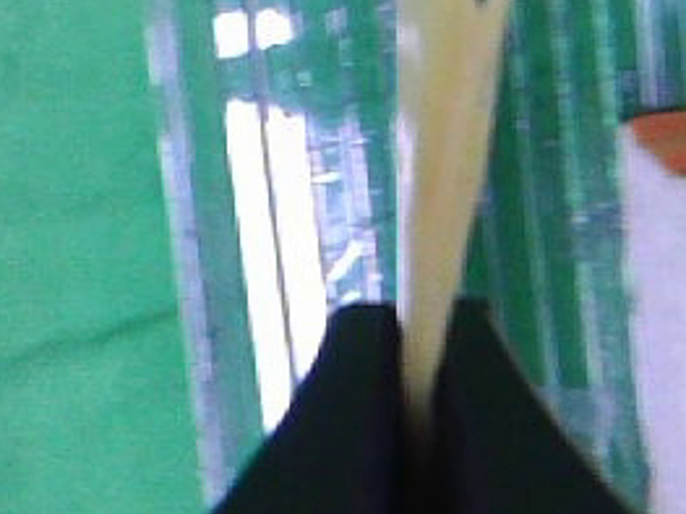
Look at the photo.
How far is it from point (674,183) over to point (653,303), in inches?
1.4
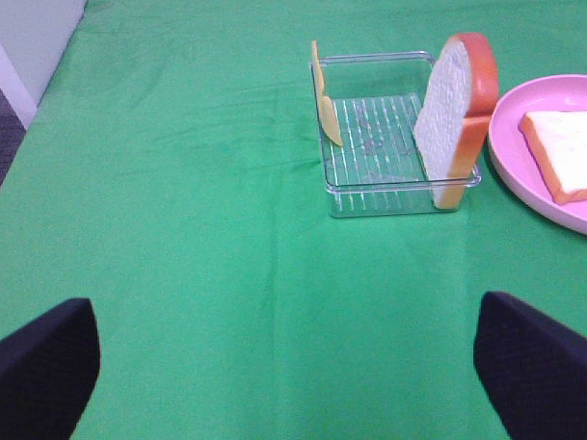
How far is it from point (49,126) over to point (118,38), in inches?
7.1
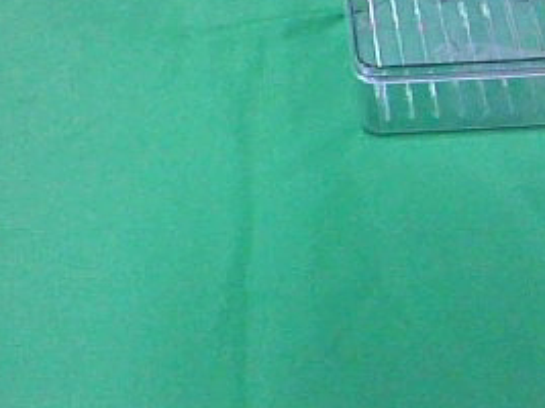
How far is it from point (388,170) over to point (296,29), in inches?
3.7
